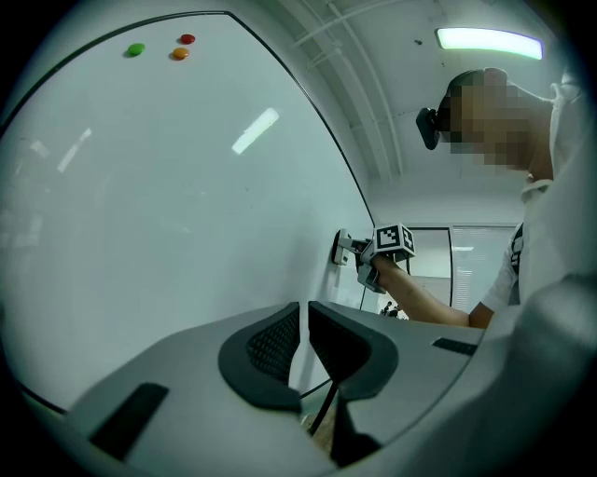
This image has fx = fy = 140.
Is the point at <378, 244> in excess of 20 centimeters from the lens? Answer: yes
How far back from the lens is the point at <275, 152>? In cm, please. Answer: approximately 25.9 centimeters
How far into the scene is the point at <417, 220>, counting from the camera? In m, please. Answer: approximately 1.682 meters
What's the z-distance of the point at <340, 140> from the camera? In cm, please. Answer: approximately 143.7 centimeters
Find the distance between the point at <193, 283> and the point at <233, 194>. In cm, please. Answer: approximately 13.8 centimeters
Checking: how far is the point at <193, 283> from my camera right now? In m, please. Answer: approximately 0.152 meters
